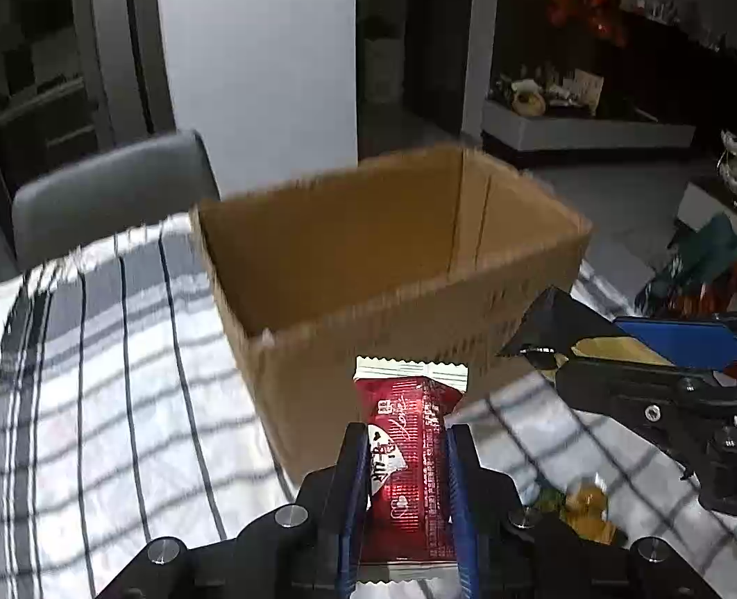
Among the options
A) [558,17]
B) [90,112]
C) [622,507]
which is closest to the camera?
[622,507]

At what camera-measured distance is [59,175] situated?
545 mm

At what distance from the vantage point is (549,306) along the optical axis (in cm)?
15.2

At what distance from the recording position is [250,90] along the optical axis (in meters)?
1.192

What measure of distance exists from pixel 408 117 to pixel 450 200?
10.198ft

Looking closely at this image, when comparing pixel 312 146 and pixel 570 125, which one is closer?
pixel 312 146

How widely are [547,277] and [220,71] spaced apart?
1.237 m

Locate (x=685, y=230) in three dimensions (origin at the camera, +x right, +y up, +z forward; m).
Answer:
(1.534, 0.373, 1.651)

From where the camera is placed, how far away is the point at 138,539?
0.246 metres

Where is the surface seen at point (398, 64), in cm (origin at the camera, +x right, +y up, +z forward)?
(21.1, 196.1, 317.4)

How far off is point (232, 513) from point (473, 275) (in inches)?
9.06

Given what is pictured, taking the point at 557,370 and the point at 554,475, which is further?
the point at 554,475

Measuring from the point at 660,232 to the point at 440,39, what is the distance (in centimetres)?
197.0

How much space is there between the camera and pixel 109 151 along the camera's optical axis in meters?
0.581

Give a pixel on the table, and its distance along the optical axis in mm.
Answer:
[85,385], 357 mm

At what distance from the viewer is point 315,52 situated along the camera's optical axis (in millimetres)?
1187

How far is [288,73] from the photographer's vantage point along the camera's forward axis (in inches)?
47.32

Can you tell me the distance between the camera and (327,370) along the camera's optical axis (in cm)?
21.1
